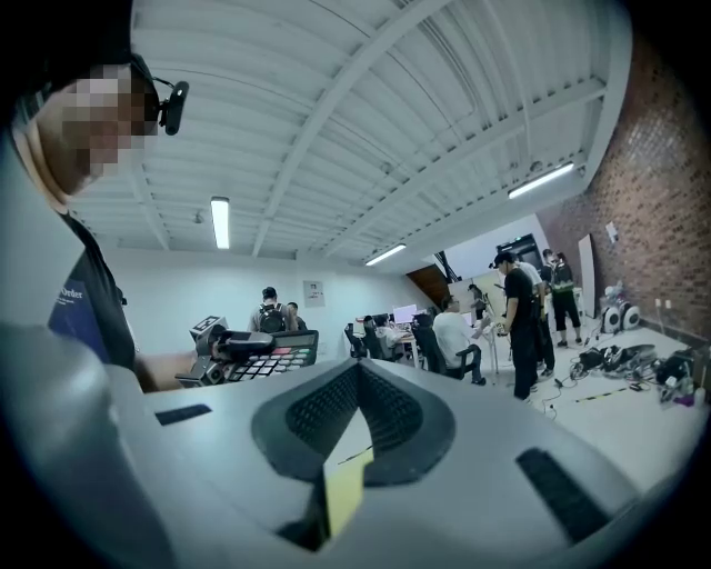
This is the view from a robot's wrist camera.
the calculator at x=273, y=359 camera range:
9in
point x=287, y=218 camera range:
99in
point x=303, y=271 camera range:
144in
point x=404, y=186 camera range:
84in
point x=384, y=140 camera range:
57in
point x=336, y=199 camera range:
90in
